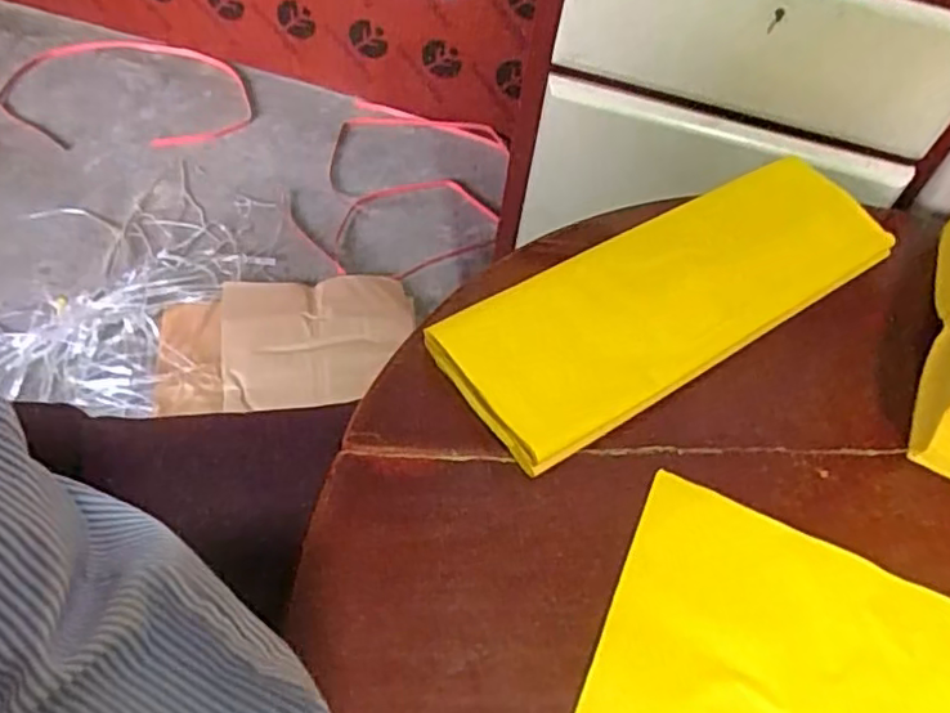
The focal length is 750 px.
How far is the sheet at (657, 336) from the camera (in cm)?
51.7
